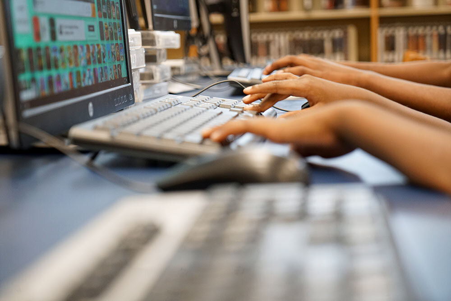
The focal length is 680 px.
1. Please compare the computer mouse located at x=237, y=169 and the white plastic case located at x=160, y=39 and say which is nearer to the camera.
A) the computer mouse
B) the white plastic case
A) the computer mouse
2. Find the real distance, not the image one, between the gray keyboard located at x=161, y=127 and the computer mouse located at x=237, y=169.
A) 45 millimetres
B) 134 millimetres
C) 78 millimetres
B) 134 millimetres
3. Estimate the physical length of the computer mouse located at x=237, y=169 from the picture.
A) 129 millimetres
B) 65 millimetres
A) 129 millimetres
